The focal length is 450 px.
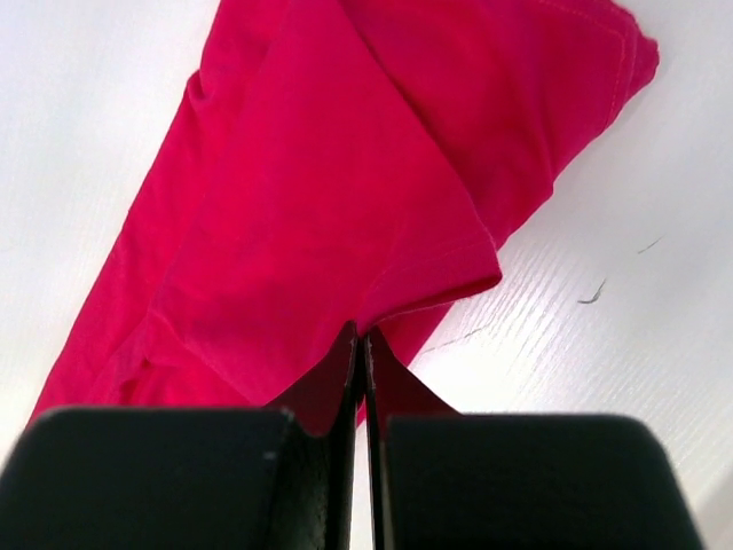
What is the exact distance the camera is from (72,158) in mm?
243

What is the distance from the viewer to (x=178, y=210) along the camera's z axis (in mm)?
229

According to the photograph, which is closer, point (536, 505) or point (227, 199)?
point (536, 505)

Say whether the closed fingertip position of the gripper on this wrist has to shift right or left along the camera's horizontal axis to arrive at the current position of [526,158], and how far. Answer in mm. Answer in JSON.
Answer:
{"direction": "right", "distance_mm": 64}

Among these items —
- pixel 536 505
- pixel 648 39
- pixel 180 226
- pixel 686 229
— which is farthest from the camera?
pixel 180 226

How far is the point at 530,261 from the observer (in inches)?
8.23

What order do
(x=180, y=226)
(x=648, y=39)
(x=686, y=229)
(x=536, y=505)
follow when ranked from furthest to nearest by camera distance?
(x=180, y=226) → (x=686, y=229) → (x=648, y=39) → (x=536, y=505)

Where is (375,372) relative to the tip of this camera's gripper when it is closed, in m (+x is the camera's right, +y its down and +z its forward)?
(0.004, 0.003, -0.052)

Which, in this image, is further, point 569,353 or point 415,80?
point 569,353

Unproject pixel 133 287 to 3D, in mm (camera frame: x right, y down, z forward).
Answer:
(-129, 7, 245)

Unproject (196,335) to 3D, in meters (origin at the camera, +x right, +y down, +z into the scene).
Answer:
(-0.087, 0.031, 0.226)

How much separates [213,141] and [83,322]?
0.136 metres

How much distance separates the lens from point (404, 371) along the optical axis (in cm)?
9.9

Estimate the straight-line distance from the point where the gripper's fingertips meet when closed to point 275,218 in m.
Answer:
0.079

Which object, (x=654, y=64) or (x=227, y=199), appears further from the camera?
(x=227, y=199)

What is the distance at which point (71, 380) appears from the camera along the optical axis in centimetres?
26.7

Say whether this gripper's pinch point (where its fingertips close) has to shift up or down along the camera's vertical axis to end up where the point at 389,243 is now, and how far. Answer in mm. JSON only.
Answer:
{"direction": "up", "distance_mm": 31}

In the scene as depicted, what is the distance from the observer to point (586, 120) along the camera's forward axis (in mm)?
167

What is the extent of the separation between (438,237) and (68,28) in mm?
219

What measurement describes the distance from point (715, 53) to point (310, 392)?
0.684 ft

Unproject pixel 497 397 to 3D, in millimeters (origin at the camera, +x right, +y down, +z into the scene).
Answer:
(65, 62, 226)

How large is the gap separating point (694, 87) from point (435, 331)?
0.497 ft

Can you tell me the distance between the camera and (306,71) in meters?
0.182

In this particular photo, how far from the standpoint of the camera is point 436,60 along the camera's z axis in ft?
0.552

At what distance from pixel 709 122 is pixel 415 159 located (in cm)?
12.4

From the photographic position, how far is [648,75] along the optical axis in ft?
0.548

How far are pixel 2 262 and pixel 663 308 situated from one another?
0.361 m
